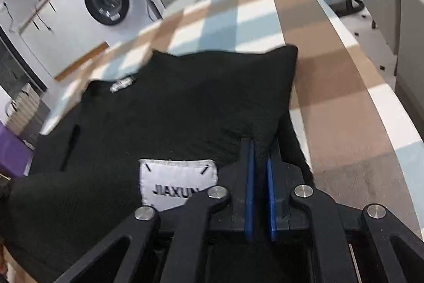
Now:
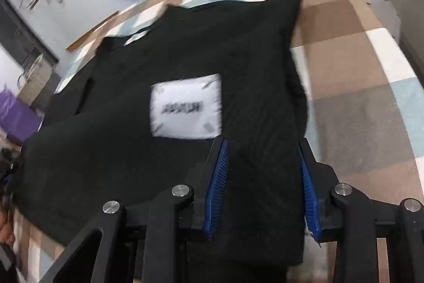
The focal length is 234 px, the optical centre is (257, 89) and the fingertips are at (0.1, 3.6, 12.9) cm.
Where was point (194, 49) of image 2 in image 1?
[184, 111]
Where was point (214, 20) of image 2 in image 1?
[204, 75]
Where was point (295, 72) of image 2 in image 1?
[295, 140]
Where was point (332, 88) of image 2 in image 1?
[334, 159]
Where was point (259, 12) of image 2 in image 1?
[253, 69]
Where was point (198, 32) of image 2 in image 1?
[187, 90]
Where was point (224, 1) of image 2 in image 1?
[214, 51]
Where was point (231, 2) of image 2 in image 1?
[221, 53]
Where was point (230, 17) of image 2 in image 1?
[221, 72]
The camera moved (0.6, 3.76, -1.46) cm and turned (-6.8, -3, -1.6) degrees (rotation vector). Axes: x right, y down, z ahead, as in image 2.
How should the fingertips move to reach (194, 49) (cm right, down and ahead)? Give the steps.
In image 1: (184, 111)
Lens distortion: too large to triangulate
Depth: about 27.3 cm
Right of the camera: about -7.7 cm
Down from the camera: about -4.9 cm
Offset = (right, down, depth) - fingertips = (-7.7, -4.9, 27.3) - (0.1, 3.6, 12.9) = (-7.8, -8.5, 14.4) cm
Is that point where the fingertips would close? no
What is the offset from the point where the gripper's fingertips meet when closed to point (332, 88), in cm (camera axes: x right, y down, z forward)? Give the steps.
In image 1: (334, 159)
Lens distortion: too large to triangulate
Depth: about 19.0 cm
Right of the camera: about 6.3 cm
Down from the camera: about -0.1 cm
Offset = (right, down, depth) - fingertips = (6.3, -0.1, 19.0) - (0.1, 3.6, 12.9) = (6.2, -3.7, 6.1) cm
Is that point where the fingertips would close? no
